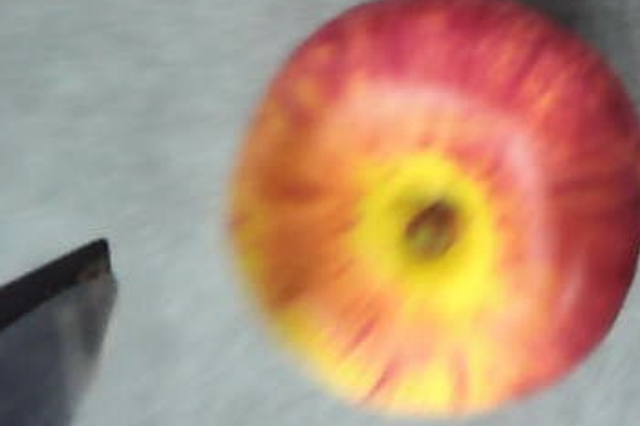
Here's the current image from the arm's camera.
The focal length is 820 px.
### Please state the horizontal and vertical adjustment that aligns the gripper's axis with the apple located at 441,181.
right: 0.5 cm / up: 1.5 cm

